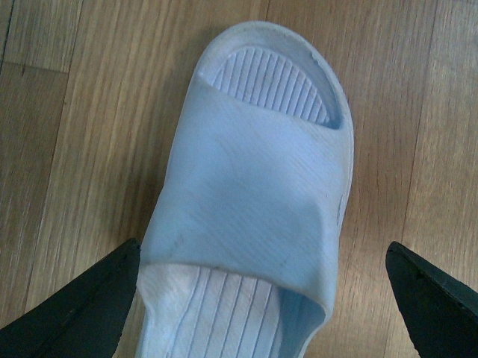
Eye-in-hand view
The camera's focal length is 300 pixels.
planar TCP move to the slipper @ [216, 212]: Left 1.7 cm, up 0.0 cm.
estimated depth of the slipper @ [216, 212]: 11.8 cm.
